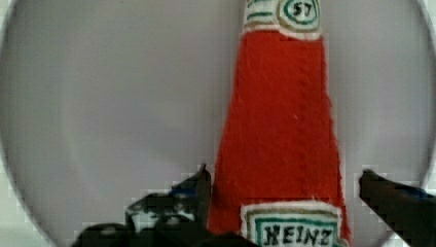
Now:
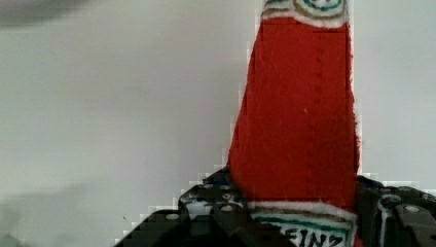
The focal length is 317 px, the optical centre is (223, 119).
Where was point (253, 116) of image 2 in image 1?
moved
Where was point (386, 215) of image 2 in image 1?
on the gripper
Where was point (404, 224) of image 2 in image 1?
on the gripper
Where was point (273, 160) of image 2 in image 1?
moved
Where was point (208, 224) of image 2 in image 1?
on the gripper
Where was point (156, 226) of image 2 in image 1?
on the gripper
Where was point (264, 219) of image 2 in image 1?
moved
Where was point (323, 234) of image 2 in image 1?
moved
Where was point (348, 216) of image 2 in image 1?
moved
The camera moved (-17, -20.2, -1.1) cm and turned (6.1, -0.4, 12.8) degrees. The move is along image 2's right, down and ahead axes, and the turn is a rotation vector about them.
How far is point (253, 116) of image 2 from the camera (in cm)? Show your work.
Match in image 1: it moved, so can't triangulate
Depth ~ 14.3 cm
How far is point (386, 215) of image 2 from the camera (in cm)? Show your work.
Match in image 1: it moves with the camera, so can't triangulate
Depth ~ 11.7 cm
